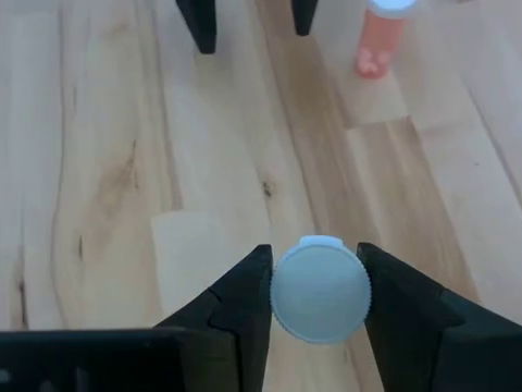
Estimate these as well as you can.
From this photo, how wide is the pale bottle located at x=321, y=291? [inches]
My estimate is 1.0in.
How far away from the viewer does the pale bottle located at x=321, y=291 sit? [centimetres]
I'd say 9.1cm.
